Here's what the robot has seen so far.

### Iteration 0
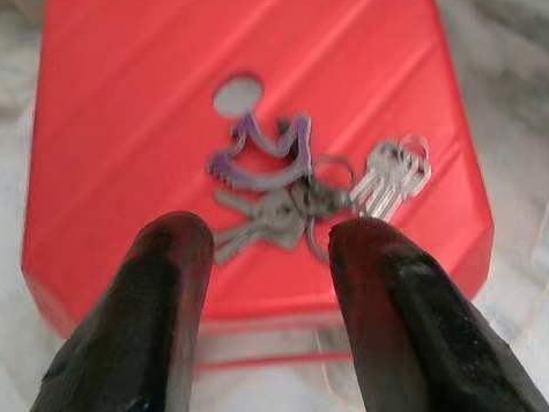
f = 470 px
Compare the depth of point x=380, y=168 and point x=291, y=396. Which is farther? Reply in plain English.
point x=291, y=396
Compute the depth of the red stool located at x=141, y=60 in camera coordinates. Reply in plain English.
Somewhere near 11.7 inches.
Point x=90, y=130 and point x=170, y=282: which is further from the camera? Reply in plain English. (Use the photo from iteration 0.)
It would be point x=90, y=130.

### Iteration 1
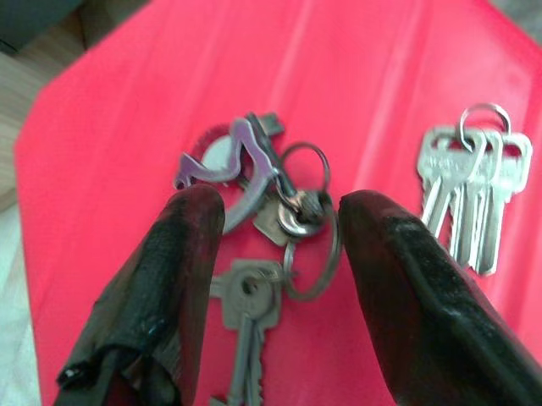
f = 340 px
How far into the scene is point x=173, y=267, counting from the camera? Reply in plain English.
The depth is 2.4 inches.
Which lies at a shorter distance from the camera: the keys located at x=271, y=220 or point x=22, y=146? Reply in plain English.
That would be the keys located at x=271, y=220.
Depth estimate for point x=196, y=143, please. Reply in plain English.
Looks like 6.3 inches.

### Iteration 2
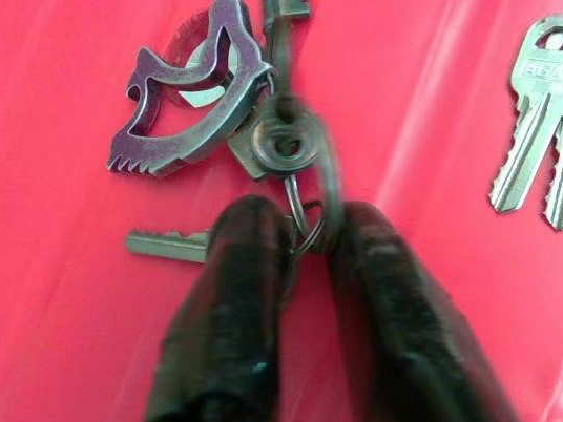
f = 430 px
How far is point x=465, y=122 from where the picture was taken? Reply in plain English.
About 4.1 inches from the camera.
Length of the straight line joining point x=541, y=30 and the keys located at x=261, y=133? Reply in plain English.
Around 2.9 inches.
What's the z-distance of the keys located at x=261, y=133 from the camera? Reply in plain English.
Roughly 4.3 inches from the viewpoint.
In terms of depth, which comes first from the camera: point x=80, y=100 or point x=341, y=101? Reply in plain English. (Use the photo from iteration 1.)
Point x=341, y=101 is nearer.

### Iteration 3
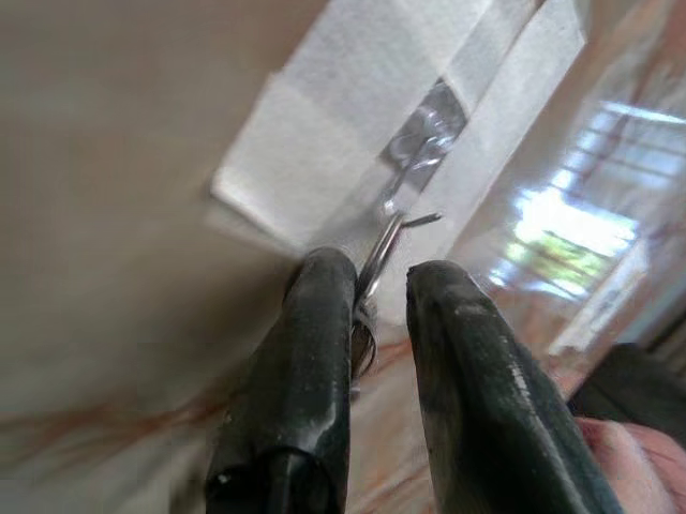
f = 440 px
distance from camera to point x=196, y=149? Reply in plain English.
It's roughly 3.0 inches from the lens.
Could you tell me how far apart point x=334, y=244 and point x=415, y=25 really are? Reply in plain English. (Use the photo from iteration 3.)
That's roughly 2.1 inches.
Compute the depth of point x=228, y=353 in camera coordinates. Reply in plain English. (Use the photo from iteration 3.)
Estimated at 4.2 inches.
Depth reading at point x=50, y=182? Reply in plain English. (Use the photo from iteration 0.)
Roughly 10.8 inches.
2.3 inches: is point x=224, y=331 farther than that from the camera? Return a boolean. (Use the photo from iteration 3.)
True
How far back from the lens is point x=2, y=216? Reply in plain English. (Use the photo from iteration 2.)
That's 5.2 inches.
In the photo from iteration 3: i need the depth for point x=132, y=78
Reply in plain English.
Around 2.5 inches.
